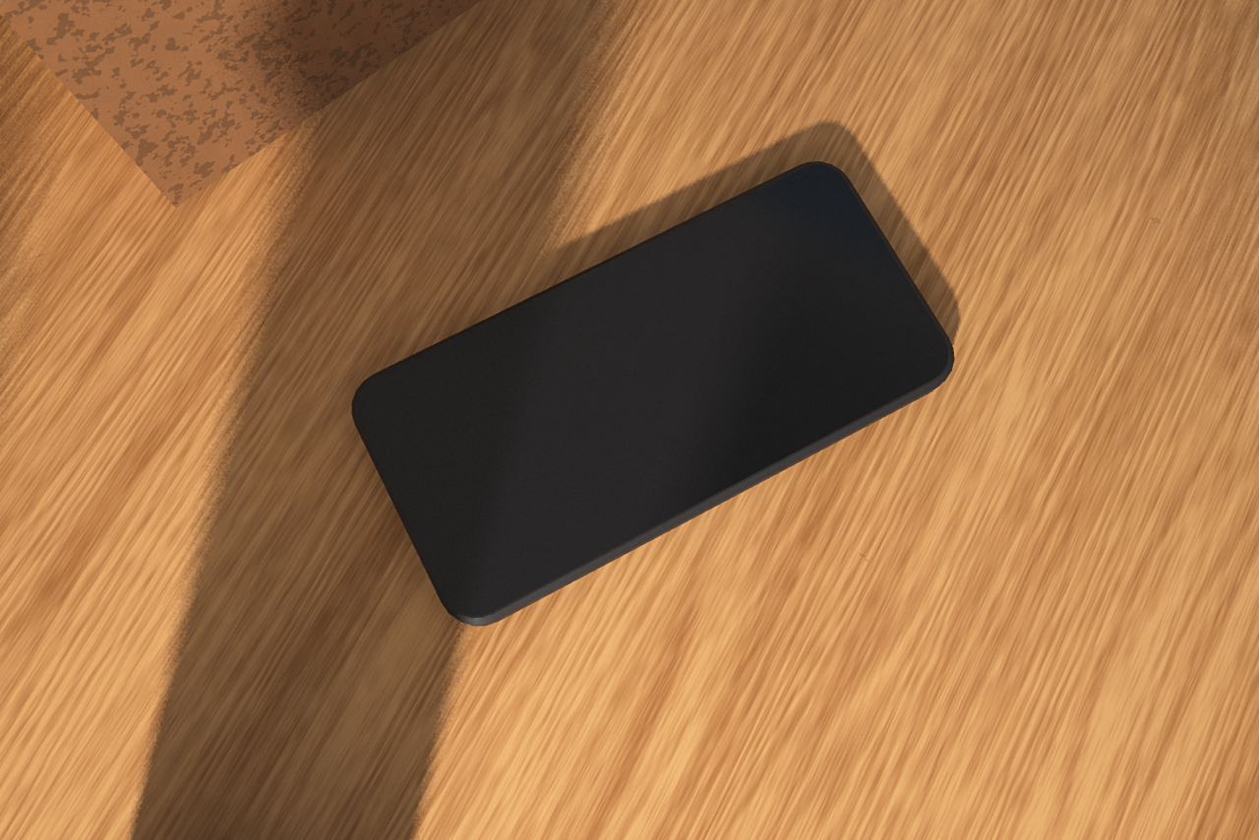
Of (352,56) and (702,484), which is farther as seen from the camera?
(352,56)

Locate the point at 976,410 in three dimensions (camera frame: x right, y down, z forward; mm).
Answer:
(89, -2, 283)

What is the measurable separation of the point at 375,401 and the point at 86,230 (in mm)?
95

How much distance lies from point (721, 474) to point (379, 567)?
0.287 feet

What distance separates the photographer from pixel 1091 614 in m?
0.271

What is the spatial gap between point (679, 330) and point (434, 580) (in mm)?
87

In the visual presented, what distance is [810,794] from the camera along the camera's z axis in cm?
26.0

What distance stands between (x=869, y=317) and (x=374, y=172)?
0.137 m

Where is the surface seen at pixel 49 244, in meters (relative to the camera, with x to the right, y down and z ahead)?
(-0.153, -0.046, 0.291)

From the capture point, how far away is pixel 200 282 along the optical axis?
28.9 cm

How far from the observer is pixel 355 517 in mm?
275

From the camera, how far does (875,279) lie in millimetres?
283

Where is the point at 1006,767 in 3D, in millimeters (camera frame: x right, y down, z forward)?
(90, 83, 262)

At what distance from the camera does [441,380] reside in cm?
27.5

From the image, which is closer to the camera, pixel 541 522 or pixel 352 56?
pixel 541 522

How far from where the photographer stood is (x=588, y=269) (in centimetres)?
28.4

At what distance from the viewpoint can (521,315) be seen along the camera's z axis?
0.279 metres

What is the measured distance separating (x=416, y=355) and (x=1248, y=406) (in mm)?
214

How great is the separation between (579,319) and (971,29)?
141 mm

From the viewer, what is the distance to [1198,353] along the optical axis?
288mm
